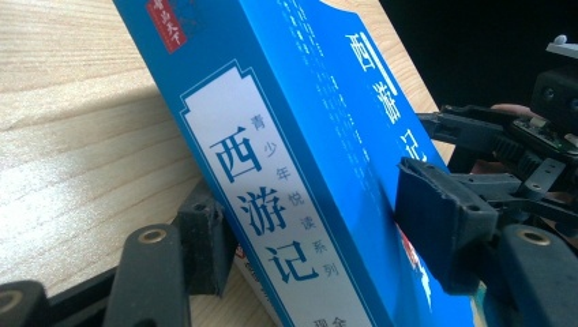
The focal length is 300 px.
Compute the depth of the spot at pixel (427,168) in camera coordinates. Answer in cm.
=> 9
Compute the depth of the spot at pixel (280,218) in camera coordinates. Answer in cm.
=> 7
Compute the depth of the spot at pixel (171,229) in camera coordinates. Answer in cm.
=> 7
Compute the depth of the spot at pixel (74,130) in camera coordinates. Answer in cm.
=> 10
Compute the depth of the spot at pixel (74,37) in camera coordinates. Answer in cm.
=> 11
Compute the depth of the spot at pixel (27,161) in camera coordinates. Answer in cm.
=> 8
